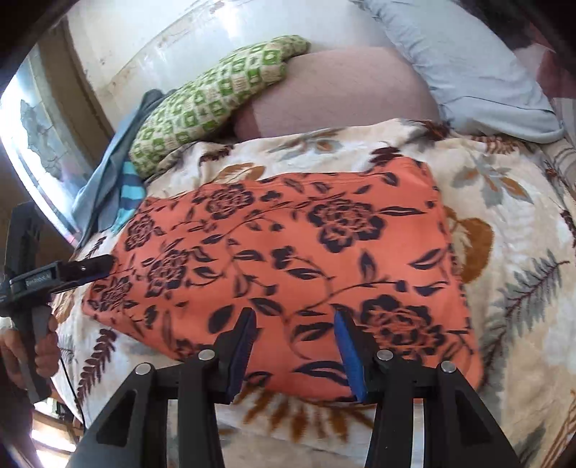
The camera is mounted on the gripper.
Depth reading at the spot at pixel [139, 268]? (Unit: cm)
26.5

Looking at this photo, is the spot at pixel [429, 415] or the spot at pixel [168, 84] farther from where the picture was taken?
spot at pixel [168, 84]

Please give distance of the spot at pixel [139, 268] from the spot at pixel [333, 147]. (Unit: cm)
38.8

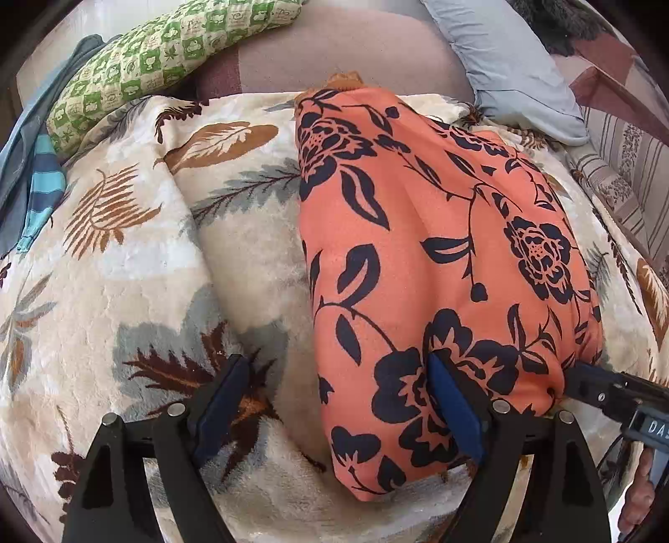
Depth reading at the spot at pixel [480, 154]? (Unit: cm)
16.6

Looking at this photo, is the spot at pixel [388, 438] or the spot at pixel [207, 306] farther from where the picture was taken?
spot at pixel [207, 306]

Please give distance of the spot at pixel [388, 438] from the spot at pixel [500, 334]. (Unit: cm)
7.3

